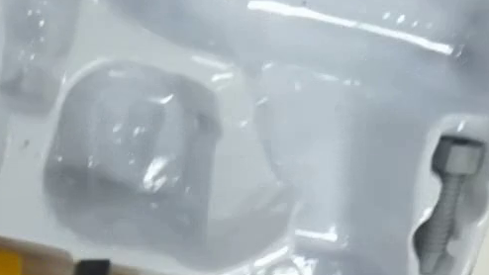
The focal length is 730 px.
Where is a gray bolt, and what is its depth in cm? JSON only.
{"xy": [459, 151], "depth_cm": 26.0}
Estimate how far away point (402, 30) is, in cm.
26.4
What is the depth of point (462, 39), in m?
0.266
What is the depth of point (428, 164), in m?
0.263
